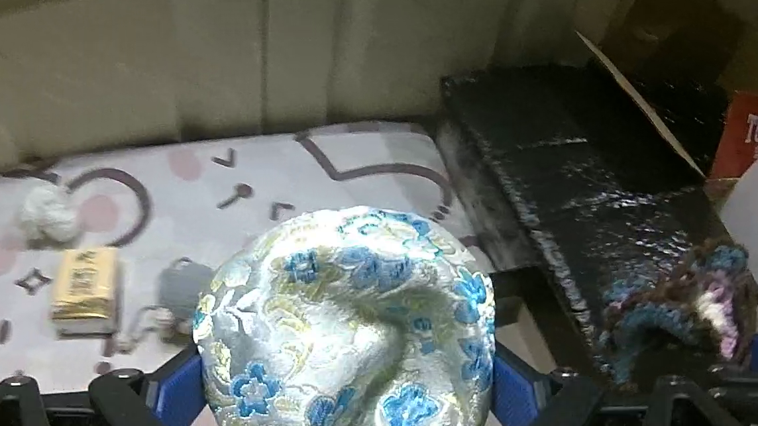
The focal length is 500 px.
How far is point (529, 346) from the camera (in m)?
0.390
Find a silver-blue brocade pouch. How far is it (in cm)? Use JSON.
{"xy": [348, 346], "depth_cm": 11.9}
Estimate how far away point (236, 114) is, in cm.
49.0
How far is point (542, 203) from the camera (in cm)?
40.4
